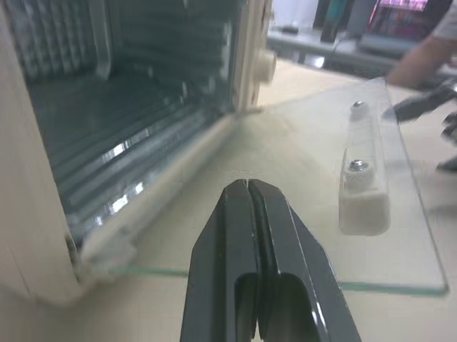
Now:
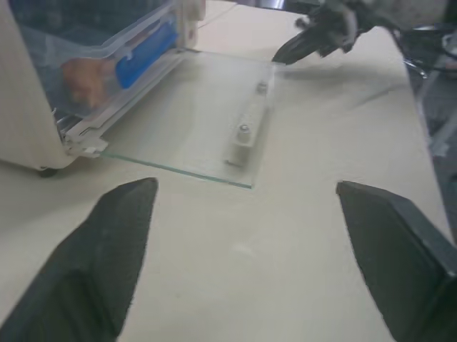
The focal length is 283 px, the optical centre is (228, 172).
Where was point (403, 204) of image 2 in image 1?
on the gripper
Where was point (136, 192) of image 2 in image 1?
on the gripper
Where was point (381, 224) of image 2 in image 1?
on the gripper
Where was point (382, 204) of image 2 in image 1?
on the gripper
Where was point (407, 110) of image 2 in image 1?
out of view
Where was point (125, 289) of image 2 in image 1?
on the gripper
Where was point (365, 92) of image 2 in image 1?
out of view
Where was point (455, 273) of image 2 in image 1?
on the gripper
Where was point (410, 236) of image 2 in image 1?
on the gripper
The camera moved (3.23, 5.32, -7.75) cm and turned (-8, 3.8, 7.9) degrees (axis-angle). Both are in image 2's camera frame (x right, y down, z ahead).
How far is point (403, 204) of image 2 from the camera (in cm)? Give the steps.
Same point in image 1: it moves with the camera, so can't triangulate
Depth ≈ 7.1 cm
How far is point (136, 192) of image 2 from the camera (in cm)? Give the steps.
Same point in image 1: it moves with the camera, so can't triangulate
Depth ≈ 8.4 cm
